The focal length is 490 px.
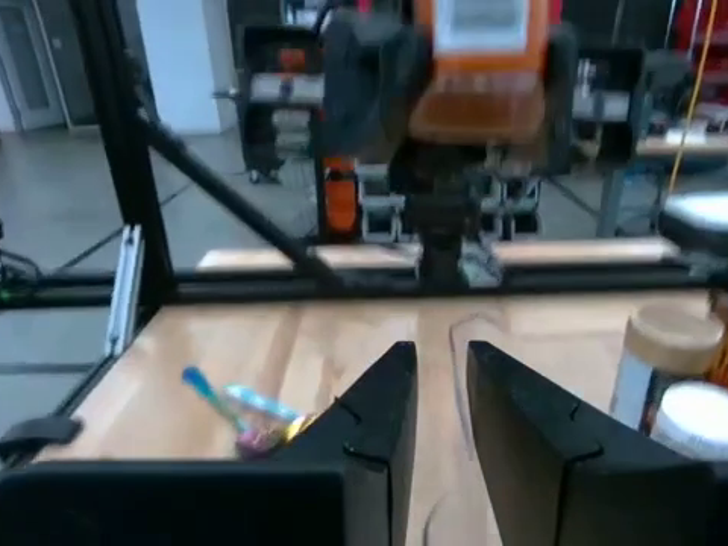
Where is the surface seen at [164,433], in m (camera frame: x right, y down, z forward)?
(-0.168, 0.135, 0.422)

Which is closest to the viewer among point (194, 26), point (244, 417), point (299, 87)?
point (299, 87)

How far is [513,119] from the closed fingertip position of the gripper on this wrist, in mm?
85

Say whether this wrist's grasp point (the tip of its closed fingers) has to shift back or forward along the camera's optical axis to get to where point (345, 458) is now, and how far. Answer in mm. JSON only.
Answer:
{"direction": "back", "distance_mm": 52}

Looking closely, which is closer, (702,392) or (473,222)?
(702,392)

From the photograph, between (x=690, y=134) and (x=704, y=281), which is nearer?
(x=704, y=281)

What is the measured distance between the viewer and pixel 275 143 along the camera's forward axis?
0.223 metres

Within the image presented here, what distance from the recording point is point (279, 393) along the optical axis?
463 mm

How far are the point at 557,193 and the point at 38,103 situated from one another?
504.1 cm

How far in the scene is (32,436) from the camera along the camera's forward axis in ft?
1.361

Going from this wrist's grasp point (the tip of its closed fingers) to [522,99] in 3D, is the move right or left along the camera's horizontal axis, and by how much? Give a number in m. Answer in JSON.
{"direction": "right", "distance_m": 0.030}

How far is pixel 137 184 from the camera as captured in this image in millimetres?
569

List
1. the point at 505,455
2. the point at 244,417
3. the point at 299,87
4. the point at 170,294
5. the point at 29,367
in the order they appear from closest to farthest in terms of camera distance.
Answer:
the point at 505,455
the point at 299,87
the point at 244,417
the point at 170,294
the point at 29,367

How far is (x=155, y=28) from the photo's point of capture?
4.409 metres

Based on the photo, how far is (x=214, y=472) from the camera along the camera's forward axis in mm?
35

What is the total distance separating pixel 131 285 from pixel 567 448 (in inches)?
23.17

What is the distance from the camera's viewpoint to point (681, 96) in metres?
2.218

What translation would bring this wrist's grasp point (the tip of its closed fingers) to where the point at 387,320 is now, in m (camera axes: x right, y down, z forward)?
(0.011, 0.037, 0.469)

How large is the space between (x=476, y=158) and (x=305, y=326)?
0.380m

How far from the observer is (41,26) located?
4.881m

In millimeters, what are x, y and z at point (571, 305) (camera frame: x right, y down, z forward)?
(254, 40, 586)

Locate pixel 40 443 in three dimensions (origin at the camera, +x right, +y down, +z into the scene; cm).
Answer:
(-26.6, 14.0, 41.5)

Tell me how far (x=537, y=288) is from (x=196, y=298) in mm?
432

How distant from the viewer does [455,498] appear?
1.127ft

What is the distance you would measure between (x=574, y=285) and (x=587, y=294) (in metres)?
0.021

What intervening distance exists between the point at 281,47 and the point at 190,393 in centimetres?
35.2

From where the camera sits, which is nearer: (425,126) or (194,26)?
(425,126)
